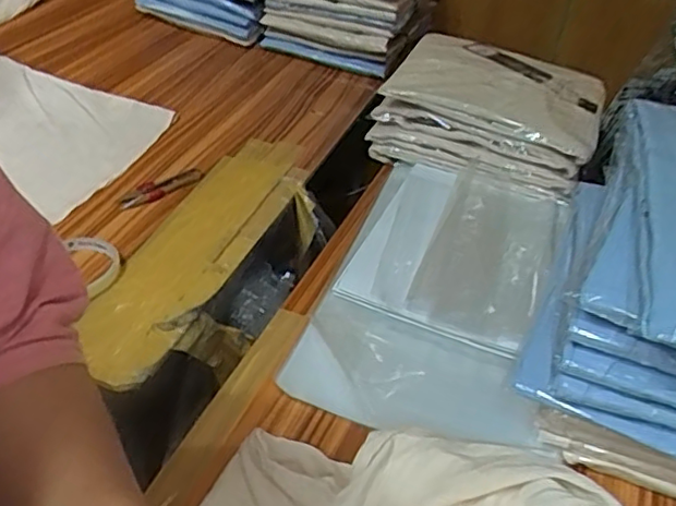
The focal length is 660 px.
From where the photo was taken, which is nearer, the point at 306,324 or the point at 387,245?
the point at 306,324

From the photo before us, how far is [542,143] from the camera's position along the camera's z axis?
0.742 metres

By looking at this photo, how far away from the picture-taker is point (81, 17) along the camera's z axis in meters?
1.157

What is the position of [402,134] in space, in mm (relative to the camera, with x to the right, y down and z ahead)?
(80, -146, 811)

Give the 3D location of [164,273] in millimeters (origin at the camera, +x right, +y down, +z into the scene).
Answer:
(-170, 20, 641)

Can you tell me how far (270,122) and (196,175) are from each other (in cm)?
16.5

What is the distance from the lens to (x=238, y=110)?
2.982ft

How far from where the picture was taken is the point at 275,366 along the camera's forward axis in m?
0.556

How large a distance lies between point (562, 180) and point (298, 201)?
0.305 m

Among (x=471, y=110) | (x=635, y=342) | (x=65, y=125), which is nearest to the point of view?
(x=635, y=342)

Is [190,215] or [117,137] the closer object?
[190,215]

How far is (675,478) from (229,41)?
2.943 feet

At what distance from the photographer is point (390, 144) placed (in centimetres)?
81.1

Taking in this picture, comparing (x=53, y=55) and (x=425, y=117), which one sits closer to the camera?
(x=425, y=117)

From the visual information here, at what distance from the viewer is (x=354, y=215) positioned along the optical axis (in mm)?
765

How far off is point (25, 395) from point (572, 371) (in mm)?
335

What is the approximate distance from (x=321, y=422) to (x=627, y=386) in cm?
22.8

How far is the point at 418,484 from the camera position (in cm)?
45.5

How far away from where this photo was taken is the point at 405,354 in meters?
0.589

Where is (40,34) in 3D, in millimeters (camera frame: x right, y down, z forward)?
(-528, -389, 1168)

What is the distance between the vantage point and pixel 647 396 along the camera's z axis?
431 millimetres

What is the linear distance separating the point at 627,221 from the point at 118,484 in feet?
1.197

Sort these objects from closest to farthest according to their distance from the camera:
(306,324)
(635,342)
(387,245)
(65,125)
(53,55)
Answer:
1. (635,342)
2. (306,324)
3. (387,245)
4. (65,125)
5. (53,55)
